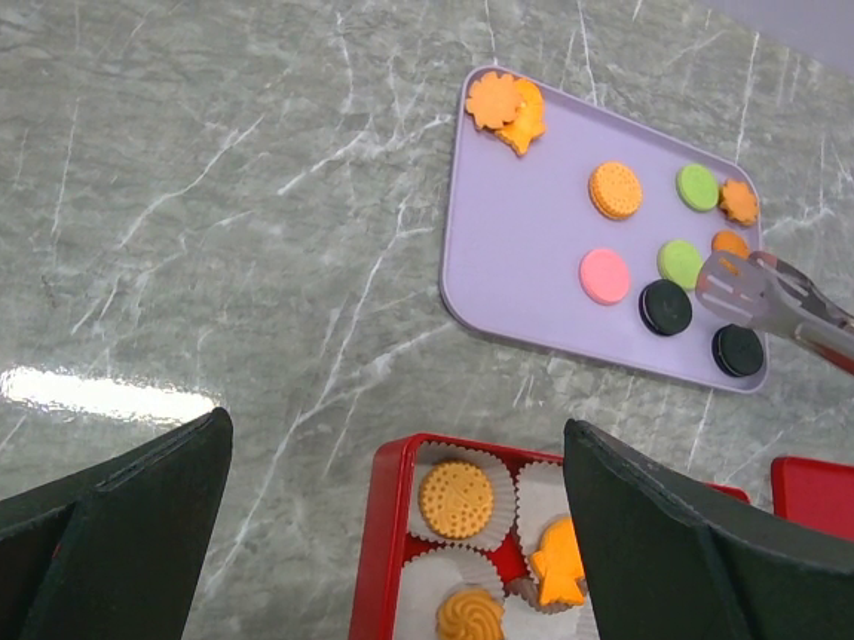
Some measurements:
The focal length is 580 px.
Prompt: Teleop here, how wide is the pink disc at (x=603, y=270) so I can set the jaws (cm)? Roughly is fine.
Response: 4 centimeters

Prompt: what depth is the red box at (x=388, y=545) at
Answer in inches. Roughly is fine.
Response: 12 inches

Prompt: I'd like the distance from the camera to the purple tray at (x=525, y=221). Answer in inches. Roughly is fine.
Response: 18 inches

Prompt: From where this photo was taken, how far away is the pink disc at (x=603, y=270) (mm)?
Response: 456 millimeters

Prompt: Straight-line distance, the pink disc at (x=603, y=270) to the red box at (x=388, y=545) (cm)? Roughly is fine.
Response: 28 centimeters

